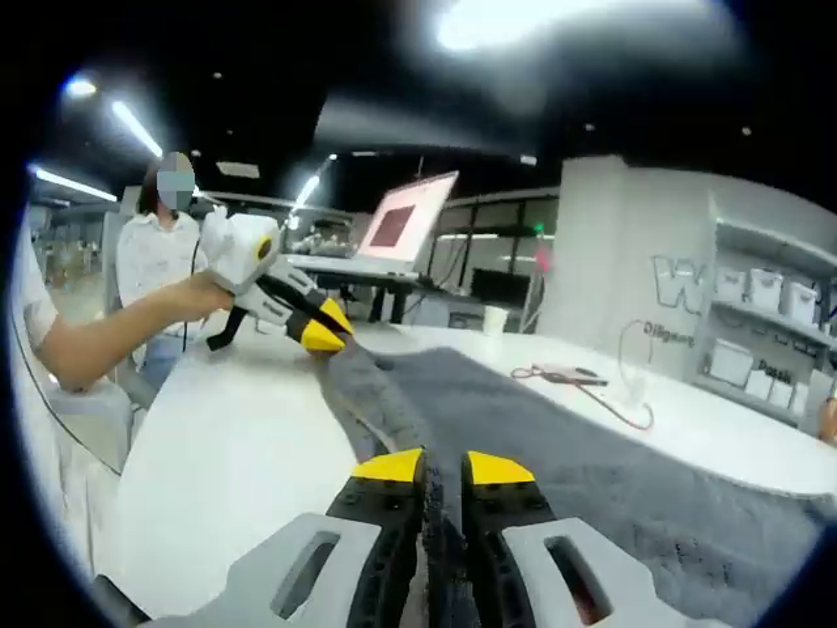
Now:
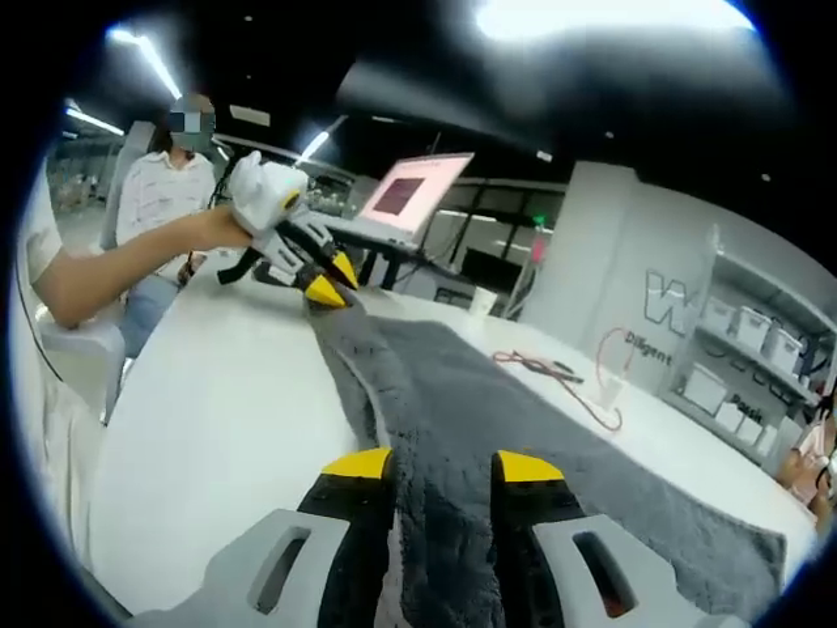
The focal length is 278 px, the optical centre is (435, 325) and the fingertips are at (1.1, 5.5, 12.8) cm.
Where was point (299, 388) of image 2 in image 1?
[304, 437]
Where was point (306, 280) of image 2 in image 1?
[298, 329]
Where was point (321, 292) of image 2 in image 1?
[317, 338]
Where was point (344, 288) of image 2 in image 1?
[338, 331]
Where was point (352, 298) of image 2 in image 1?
[349, 340]
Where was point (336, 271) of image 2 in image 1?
[326, 316]
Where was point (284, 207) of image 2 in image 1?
[258, 259]
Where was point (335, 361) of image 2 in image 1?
[341, 404]
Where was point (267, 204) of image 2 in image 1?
[239, 258]
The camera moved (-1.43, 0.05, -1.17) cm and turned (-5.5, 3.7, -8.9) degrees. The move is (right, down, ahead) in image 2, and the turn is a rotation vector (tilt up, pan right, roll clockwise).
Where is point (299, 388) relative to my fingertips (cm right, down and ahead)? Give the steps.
In image 1: (304, 437)
Lens distortion: too large to triangulate
Depth ≈ 18.9 cm
Right of the camera ≈ -10.3 cm
Down from the camera ≈ 4.8 cm
Offset = (right, down, depth) - fingertips = (-10.3, 4.8, 18.9) - (1.1, 5.5, 12.8) = (-11.4, -0.7, 6.1) cm
Between the fingers? no
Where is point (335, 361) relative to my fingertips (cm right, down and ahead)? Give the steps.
In image 1: (341, 404)
Lens distortion: too large to triangulate
Depth ≈ 24.3 cm
Right of the camera ≈ -9.2 cm
Down from the camera ≈ 3.3 cm
Offset = (right, down, depth) - fingertips = (-9.2, 3.3, 24.3) - (1.1, 5.5, 12.8) = (-10.3, -2.2, 11.5) cm
Between the fingers? no
